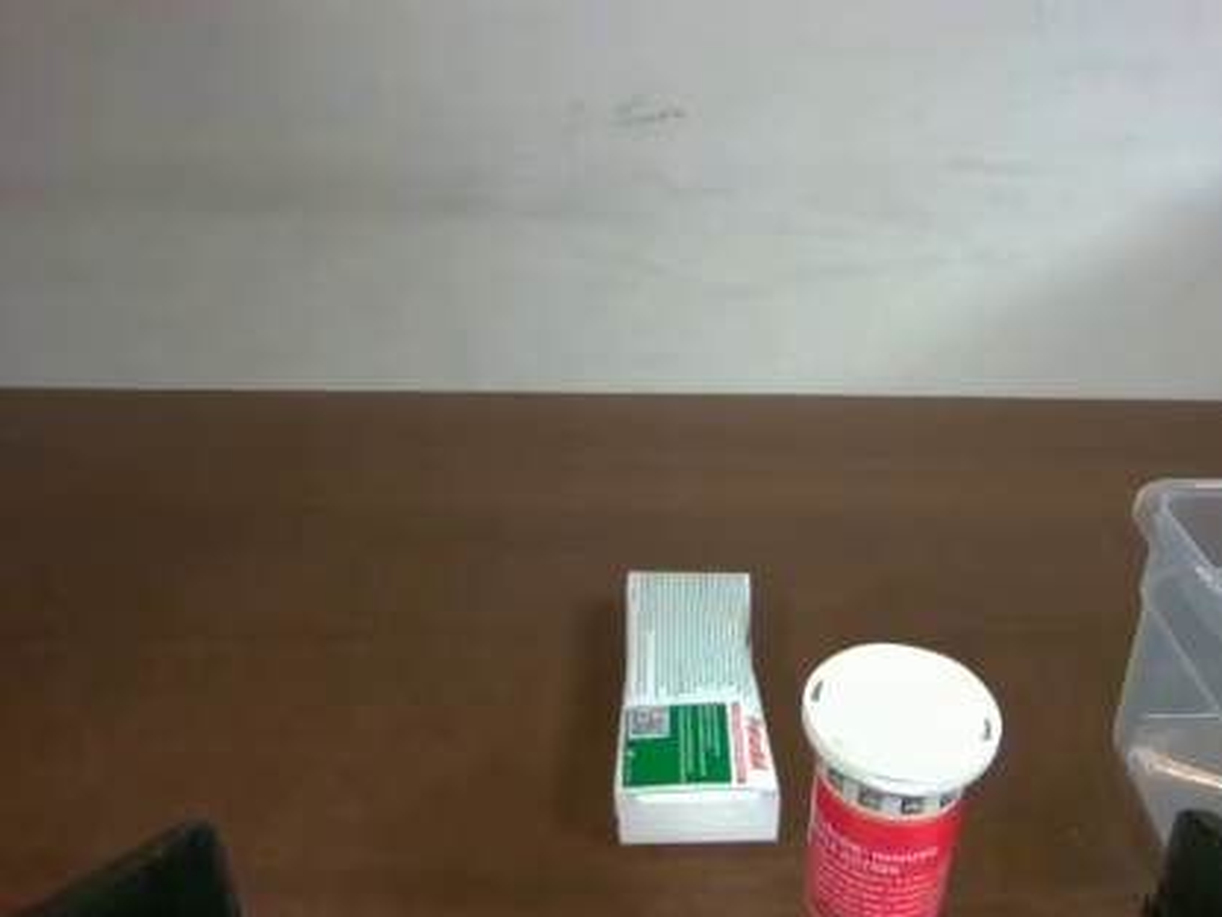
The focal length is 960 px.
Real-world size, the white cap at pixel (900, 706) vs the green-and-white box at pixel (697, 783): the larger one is the green-and-white box.
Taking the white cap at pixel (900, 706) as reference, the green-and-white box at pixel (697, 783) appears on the left side in the photo.
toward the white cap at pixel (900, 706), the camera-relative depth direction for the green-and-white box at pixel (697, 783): closer
